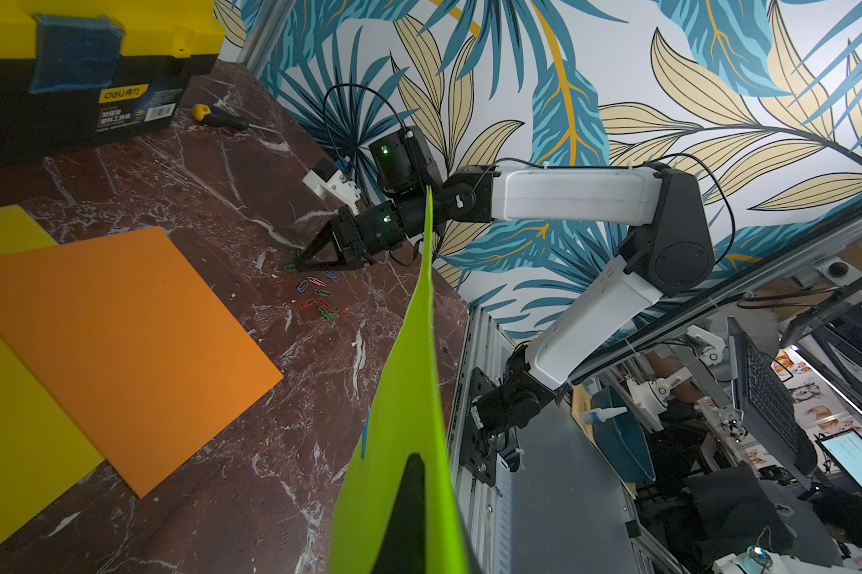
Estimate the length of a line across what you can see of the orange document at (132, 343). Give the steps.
Real span ≈ 21.1 cm
Opposite edges: (50, 247), (213, 436)
Span in pixels = √((213 - 50)² + (436 - 247)²) = 250 px
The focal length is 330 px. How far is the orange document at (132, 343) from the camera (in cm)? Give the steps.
Distance from the camera = focal length · real span / span in pixels = 330 · 21.1 / 250 = 27.9 cm
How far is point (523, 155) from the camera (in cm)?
68.2
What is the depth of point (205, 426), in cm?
29.9
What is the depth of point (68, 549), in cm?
21.1
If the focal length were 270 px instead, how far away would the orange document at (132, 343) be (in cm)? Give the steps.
Distance from the camera = focal length · real span / span in pixels = 270 · 21.1 / 250 = 22.8 cm
